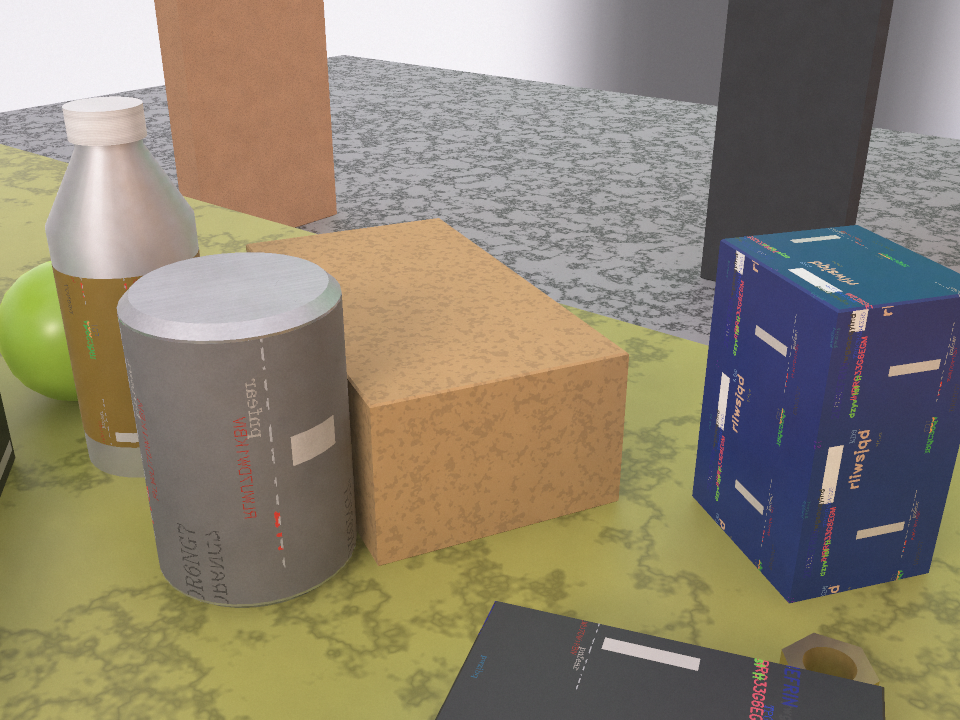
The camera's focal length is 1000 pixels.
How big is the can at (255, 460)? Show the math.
Actual size ~ 12.5 cm
Edges: (221, 254), (279, 602)
Size in the image = sqrt((279 - 221)**2 + (602 - 254)**2) = 353 px
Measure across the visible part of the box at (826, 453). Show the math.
Actual size ~ 13.9 cm
Edges: (811, 598), (852, 225)
Size in the image = sqrt((852 - 811)**2 + (598 - 225)**2) = 375 px
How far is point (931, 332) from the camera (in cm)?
32.2
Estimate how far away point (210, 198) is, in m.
2.833
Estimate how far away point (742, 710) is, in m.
0.272
